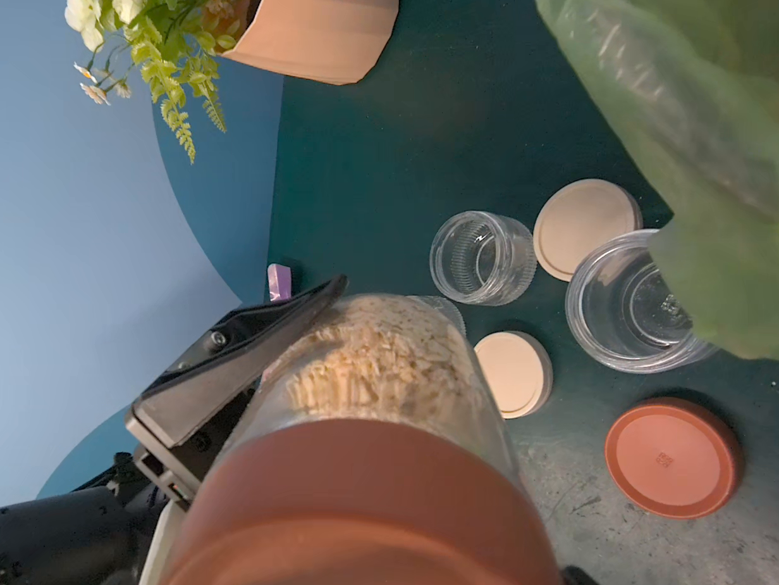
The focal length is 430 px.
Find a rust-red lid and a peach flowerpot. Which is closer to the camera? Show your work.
Rust-red lid: at (672, 452), depth ~ 31.9 cm
Peach flowerpot: at (322, 40), depth ~ 48.4 cm
Comparison: 31.9 < 48.4
Closer: rust-red lid
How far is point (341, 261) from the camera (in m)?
0.617
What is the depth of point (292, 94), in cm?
69.3
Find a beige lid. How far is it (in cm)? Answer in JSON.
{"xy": [592, 212], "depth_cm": 35.4}
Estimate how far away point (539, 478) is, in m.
0.413
